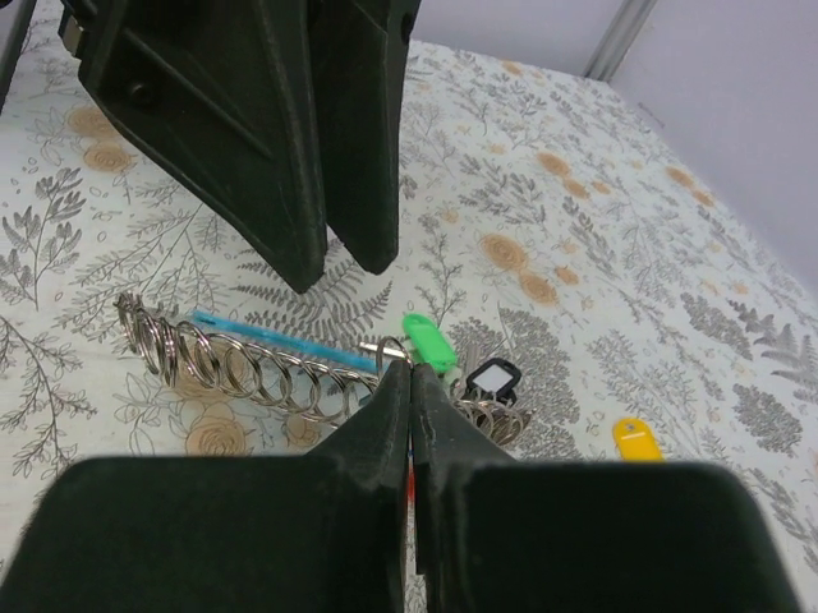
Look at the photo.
For alignment with the yellow key at (634, 439), what lateral step should the arm take?
a. right by 13.4 cm b. left by 13.4 cm
Answer:
a
For alignment with the green tag at (436, 351), what lateral step should the arm take, in centimetres?
Answer:
Right by 1.3 cm.
Would the gripper still be short of the yellow key at (634, 439) after advancing 11 cm in the direction it points?
a. Yes b. No
Answer:
b
